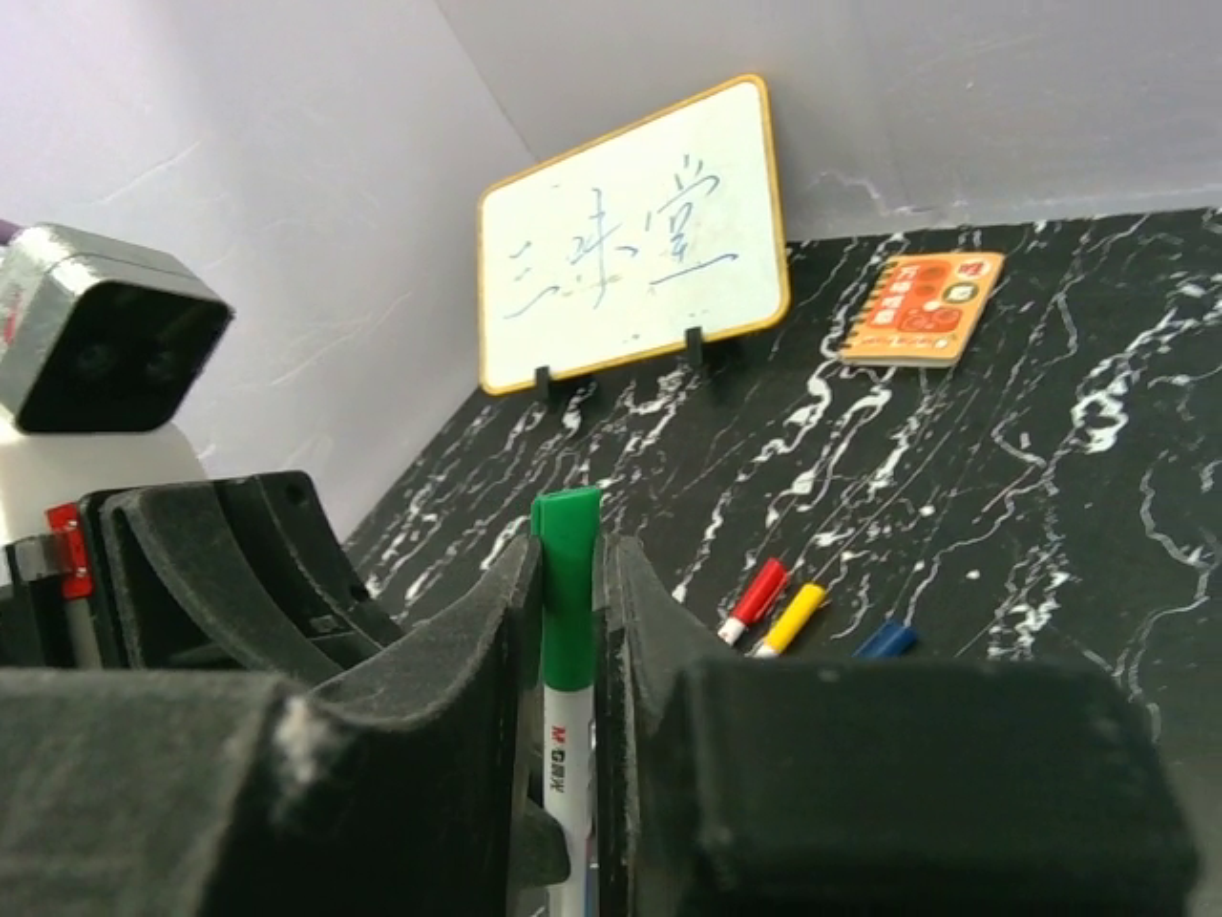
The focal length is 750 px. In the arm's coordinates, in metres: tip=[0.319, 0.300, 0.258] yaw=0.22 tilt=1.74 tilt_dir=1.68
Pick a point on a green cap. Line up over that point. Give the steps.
Green cap: at (566, 583)
Where the gripper would land: (571, 550)
Error right in the image ≈ -0.002 m
Error up in the image ≈ -0.006 m
Image right, in the arm's axes = (cos(yaw), sin(yaw)) = (cos(0.22), sin(0.22)) = (0.976, 0.218)
Image up, in the arm's axes = (-sin(yaw), cos(yaw)) = (-0.218, 0.976)
Move = error right · image right + error up · image up = -0.002 · (0.976, 0.218) + (-0.006) · (-0.218, 0.976) = (-0.001, -0.006) m
New position = tip + move = (0.319, 0.300) + (-0.001, -0.006) = (0.318, 0.294) m
Length of the move = √((-0.001)² + (-0.006)²) = 0.006 m
Lined up before the move (within 0.02 m)? 0.006 < 0.02, so yes
